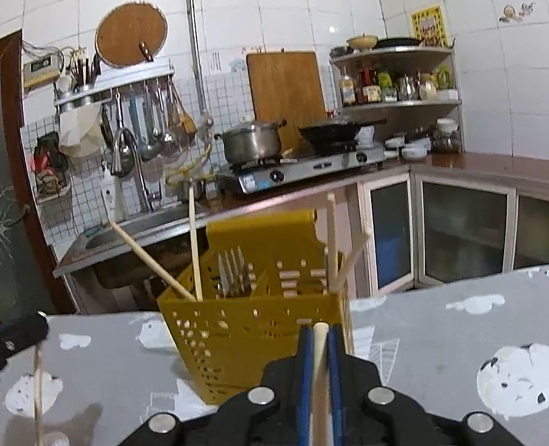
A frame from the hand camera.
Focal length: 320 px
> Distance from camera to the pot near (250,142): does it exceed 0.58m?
yes
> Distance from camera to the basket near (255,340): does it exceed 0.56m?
no
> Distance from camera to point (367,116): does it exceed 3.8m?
no
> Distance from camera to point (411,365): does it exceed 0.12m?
yes
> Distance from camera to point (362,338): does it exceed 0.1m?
yes
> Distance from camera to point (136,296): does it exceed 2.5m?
no
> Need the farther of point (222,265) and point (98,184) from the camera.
point (98,184)
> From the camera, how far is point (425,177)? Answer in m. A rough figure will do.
approx. 1.3m
